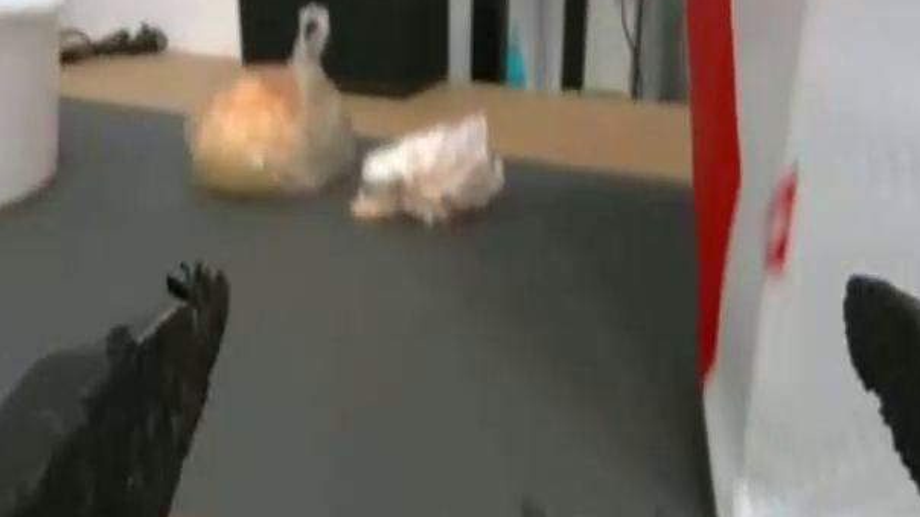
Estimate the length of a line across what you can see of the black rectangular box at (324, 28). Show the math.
True size ≈ 22.6 cm
Edge pixels: (241, 28), (448, 28)
Size in the image = 448 − 241 = 207 px
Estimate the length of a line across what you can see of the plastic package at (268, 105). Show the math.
True size ≈ 9.9 cm
Edge pixels: (190, 122), (339, 91)
Size in the image = √((339 − 190)² + (122 − 91)²) = 152 px
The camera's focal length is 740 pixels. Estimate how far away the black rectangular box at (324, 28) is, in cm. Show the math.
Depth = focal length × true size / size in the image = 740 × 22.6 / 207 = 80.8 cm
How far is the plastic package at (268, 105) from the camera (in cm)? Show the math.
Depth = focal length × true size / size in the image = 740 × 9.9 / 152 = 48.2 cm
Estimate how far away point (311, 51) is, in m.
0.57
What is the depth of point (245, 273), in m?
0.40
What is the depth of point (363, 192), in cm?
47.0
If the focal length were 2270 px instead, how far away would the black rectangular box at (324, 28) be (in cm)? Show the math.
Depth = focal length × true size / size in the image = 2270 × 22.6 / 207 = 247.8 cm
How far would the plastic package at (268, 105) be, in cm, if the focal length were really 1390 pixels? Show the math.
Depth = focal length × true size / size in the image = 1390 × 9.9 / 152 = 90.5 cm
